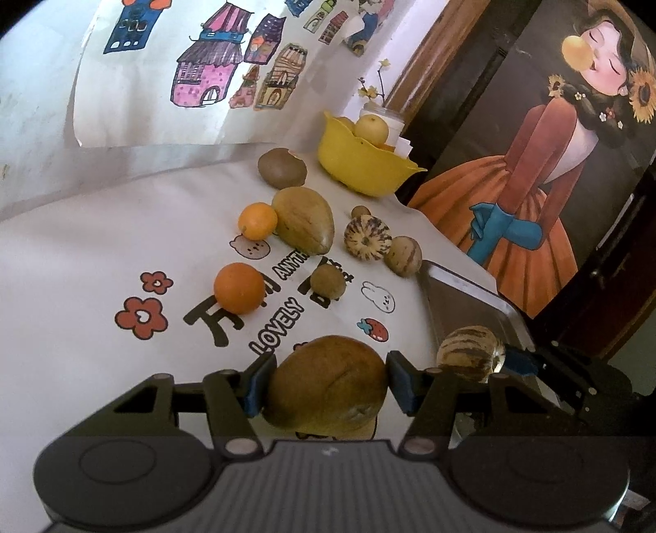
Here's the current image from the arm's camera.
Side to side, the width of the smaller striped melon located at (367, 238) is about 2.0 inches.
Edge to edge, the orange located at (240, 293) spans 1.3 inches.
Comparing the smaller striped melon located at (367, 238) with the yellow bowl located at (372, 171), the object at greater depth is the yellow bowl.
